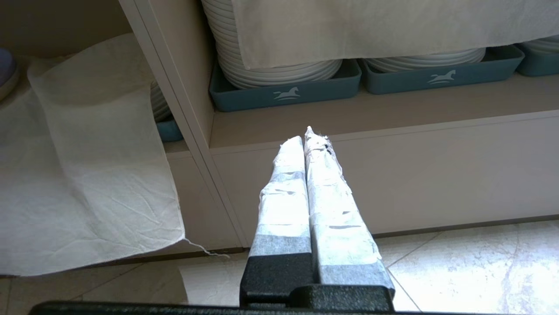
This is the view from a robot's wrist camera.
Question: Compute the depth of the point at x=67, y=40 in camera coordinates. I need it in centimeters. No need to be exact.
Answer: 59

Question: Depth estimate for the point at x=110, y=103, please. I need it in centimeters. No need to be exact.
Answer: 41

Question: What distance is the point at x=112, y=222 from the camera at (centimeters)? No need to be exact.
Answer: 45

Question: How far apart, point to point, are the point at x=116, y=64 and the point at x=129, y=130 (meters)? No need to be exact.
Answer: 0.16

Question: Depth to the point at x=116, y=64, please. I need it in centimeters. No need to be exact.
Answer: 49

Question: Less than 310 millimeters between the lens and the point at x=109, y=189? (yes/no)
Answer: no

